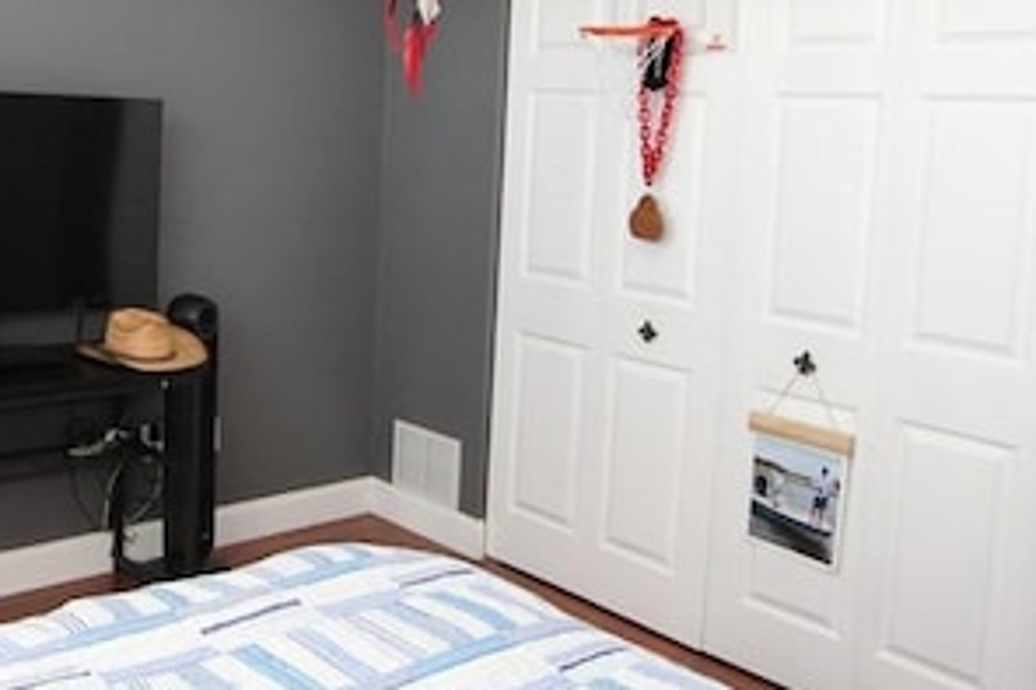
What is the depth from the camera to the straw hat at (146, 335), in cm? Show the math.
Opposite edges: (103, 327), (207, 359)
Physical span parallel to the image plane ≈ 30.4 cm
Span in pixels = sqrt((207 - 103)^2 + (359 - 327)^2) = 109 px
Focal length ≈ 1180 px
Depth = focal length * physical span / span in pixels = 1180 * 30.4 / 109 = 329.1 cm
